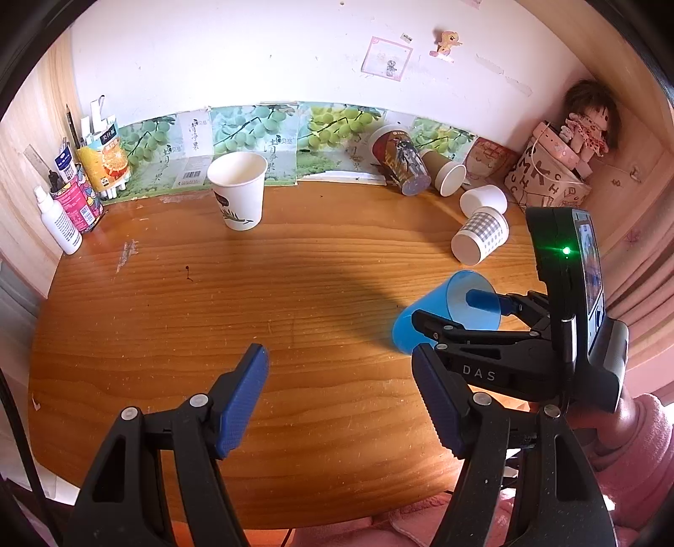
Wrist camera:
Quick one: the printed cup at pixel x=400, y=162 or the checked cup at pixel x=480, y=238, which is farther out from the camera?
Answer: the printed cup
The white paper cup at pixel x=238, y=189 — depth?
Answer: 25.5 centimeters
How far off is the brown cup at pixel x=445, y=173 from whoever took this picture?
Answer: 39.3 centimeters
Which sits further from the lens, the point at x=284, y=262 or the point at x=323, y=382?
Answer: the point at x=284, y=262
Who's farther from the camera here, the point at x=378, y=336 or the point at x=353, y=211?
Answer: the point at x=353, y=211
